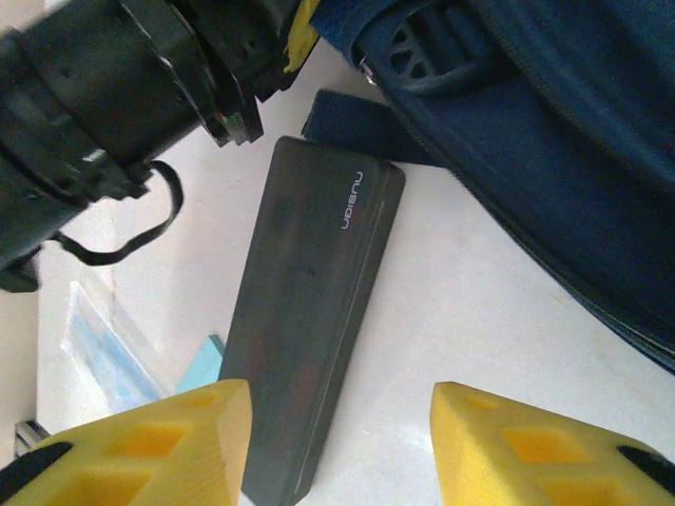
Toward the dark strap at x=353, y=127, does the pencil case at x=311, y=327 need to move up or down in the image?
A) down B) up
B
Can you tell me which way the gripper should slide sideways to line up with the pencil case at x=311, y=327?
A) left B) right
A
